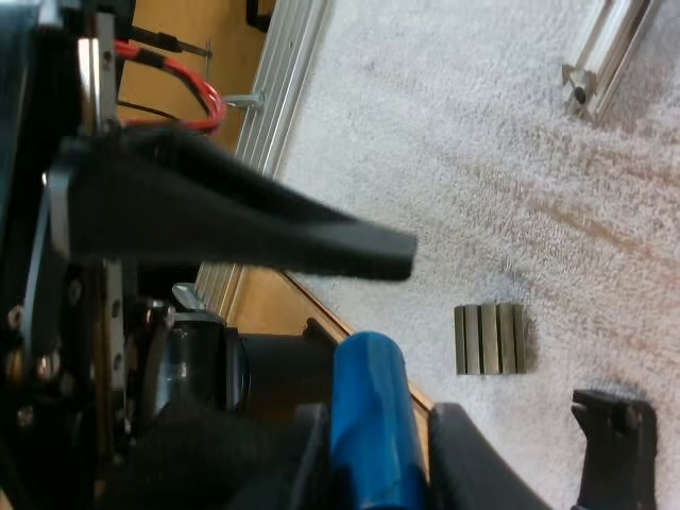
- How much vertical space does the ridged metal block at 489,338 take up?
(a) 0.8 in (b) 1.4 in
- (b) 1.4 in
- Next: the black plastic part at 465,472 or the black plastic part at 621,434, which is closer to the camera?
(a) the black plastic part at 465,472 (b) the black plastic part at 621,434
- (a) the black plastic part at 465,472
